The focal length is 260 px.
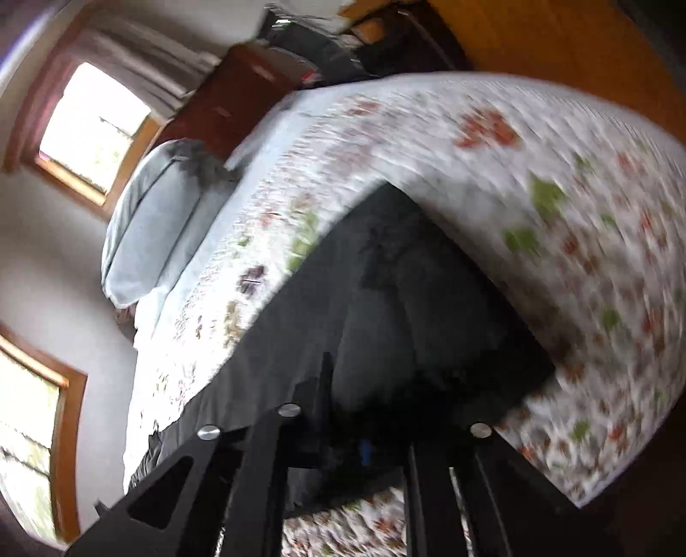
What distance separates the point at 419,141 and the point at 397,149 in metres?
0.03

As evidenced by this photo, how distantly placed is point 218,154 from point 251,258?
5.483 ft

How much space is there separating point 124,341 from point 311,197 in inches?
96.12

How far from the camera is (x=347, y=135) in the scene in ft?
1.32

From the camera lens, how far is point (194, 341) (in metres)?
0.58

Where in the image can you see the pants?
(407, 300)

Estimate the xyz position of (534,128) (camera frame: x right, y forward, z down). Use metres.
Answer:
(0.176, 0.158, -0.151)

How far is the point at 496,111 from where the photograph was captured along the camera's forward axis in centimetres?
19.7

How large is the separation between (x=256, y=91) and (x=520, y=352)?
2.11 meters

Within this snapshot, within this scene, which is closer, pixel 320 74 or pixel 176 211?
pixel 176 211

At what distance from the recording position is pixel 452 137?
0.22 meters

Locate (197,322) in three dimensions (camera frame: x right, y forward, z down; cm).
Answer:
(-38.0, 61.5, 8.1)

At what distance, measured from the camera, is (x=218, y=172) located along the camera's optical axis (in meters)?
1.01

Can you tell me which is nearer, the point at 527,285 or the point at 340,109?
the point at 527,285

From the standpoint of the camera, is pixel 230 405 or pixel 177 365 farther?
pixel 177 365

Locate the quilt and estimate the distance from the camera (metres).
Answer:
(558, 193), 0.130 metres

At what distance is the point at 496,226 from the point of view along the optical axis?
16.1 cm

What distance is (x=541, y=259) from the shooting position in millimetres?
131

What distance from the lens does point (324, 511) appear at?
16.2 centimetres
